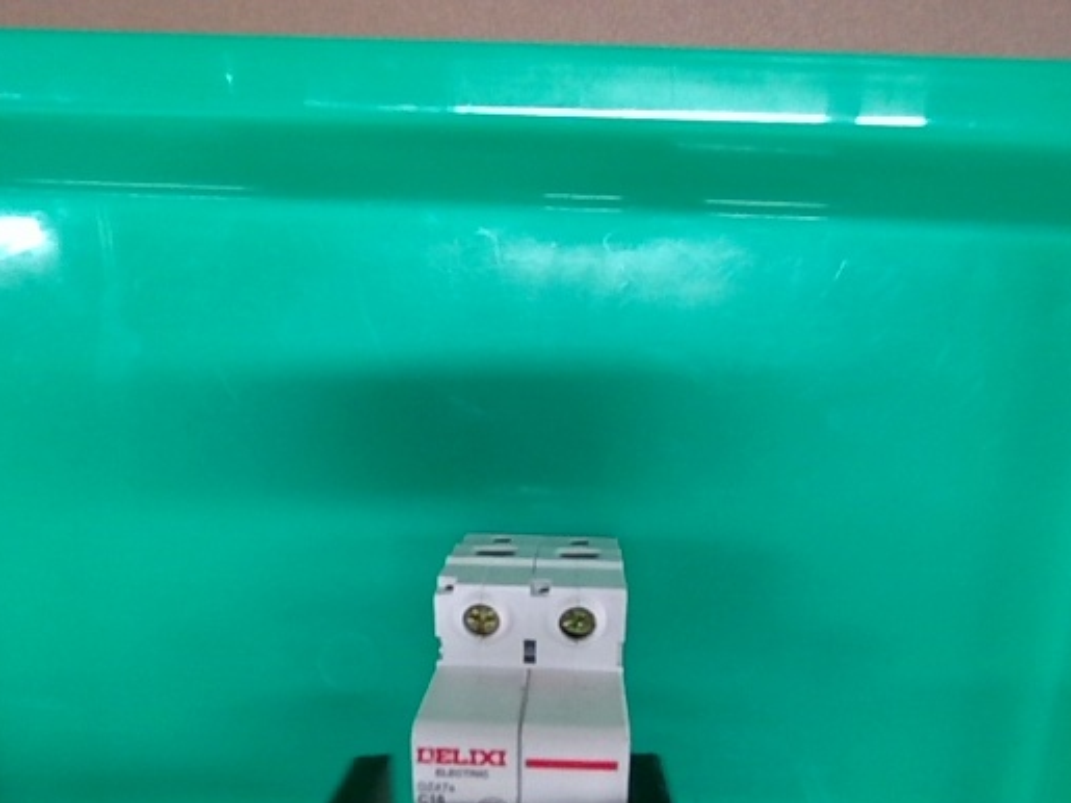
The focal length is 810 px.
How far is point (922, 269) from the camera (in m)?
0.171
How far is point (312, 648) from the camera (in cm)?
19.8
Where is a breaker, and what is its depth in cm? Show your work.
Location: (518, 739)
Opposite edges: (414, 761), (629, 761)
Apparent size = 629 − 414 = 215 px
Real size ≈ 3.5 cm
Depth = focal length × real size / apparent size = 810 × 3.5 / 215 = 13.2 cm
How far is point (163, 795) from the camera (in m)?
0.210
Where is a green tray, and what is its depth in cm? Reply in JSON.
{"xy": [269, 317], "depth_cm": 17.9}
